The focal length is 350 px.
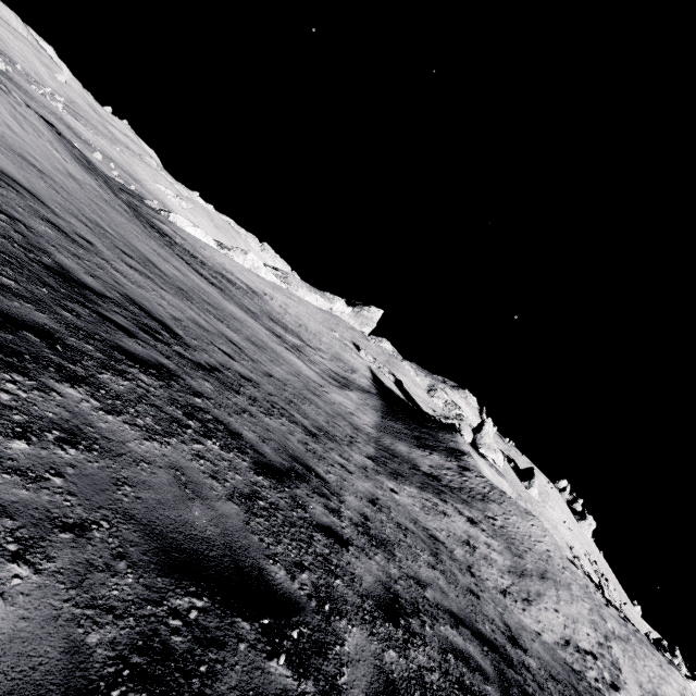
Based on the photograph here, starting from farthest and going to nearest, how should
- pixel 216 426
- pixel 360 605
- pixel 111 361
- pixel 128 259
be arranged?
1. pixel 128 259
2. pixel 216 426
3. pixel 111 361
4. pixel 360 605

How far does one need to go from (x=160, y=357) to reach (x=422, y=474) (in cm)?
1288

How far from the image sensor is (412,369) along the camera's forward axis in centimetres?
5241

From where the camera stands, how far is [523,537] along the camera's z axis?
628 inches

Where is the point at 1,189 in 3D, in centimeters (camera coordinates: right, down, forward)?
(-607, -277, 609)

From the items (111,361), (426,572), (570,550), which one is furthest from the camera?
(570,550)

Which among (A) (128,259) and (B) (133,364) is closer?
(B) (133,364)

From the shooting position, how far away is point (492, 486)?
62.5 feet

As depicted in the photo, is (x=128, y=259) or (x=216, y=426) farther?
(x=128, y=259)

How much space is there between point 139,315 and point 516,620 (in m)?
11.7

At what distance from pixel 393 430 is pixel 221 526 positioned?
17597 millimetres

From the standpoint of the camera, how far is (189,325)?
27.7 ft

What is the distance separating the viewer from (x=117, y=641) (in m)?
1.44

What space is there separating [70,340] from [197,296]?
32.0ft

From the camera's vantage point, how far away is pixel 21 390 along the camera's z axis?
2240 millimetres

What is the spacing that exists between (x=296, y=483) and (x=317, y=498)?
0.45 m

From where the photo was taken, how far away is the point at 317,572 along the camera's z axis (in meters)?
3.29

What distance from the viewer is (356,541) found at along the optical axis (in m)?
5.03

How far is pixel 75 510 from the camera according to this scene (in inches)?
71.4

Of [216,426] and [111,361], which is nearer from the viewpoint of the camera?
[111,361]

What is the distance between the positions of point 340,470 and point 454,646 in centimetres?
405

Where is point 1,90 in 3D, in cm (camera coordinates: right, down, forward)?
(-1194, -887, 1200)

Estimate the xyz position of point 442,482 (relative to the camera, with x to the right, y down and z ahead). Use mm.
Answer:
(4350, 6211, 16094)
